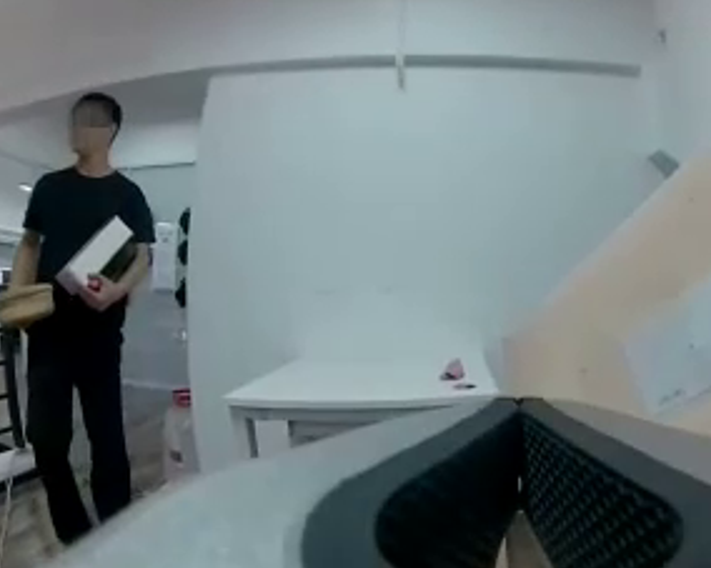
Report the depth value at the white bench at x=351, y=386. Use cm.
About 134.2 centimeters

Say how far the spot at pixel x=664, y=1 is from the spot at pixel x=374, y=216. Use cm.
About 201.2 centimeters

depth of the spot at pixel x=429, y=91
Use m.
About 1.686 meters

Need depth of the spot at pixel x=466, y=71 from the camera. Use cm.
About 164.0 centimeters

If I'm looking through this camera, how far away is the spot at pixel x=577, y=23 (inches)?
About 56.4 inches

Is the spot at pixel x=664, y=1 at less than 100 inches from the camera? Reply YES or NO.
YES

